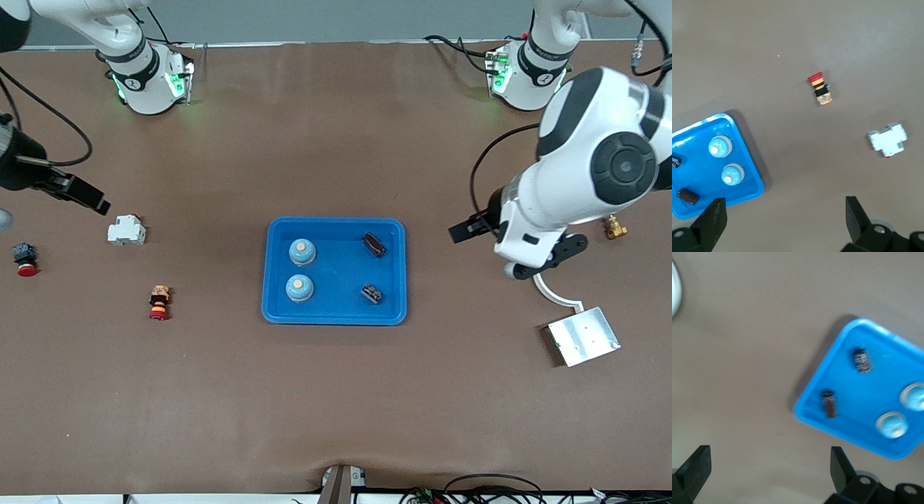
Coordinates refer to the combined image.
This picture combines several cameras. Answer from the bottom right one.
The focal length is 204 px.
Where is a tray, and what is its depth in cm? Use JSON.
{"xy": [818, 390], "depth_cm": 47.9}
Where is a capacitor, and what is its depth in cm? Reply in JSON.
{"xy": [828, 403], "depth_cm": 46.1}
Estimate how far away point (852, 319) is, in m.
0.413
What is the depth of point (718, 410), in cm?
50.9
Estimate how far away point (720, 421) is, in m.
0.523
